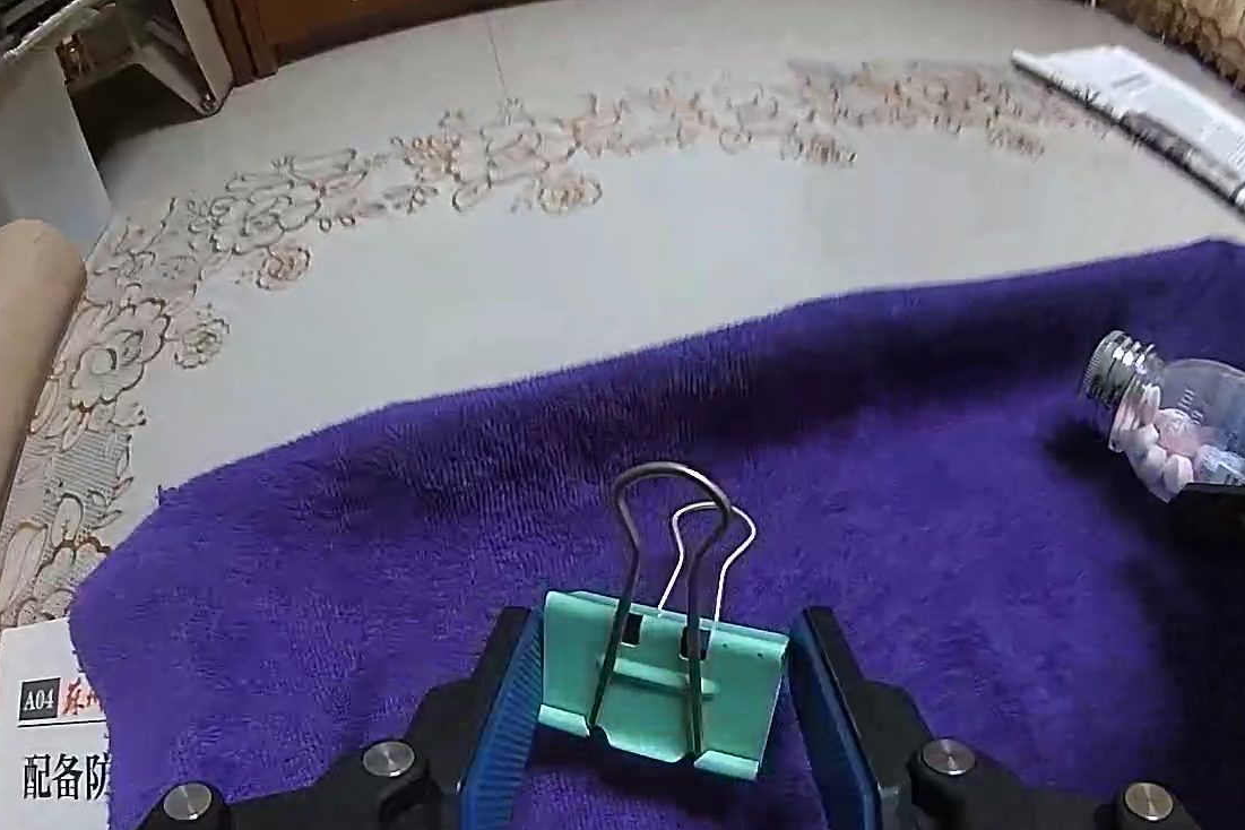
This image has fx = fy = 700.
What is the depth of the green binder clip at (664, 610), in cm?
11.7
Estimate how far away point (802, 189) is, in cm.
25.5
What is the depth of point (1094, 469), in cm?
16.8
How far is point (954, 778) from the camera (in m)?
0.07
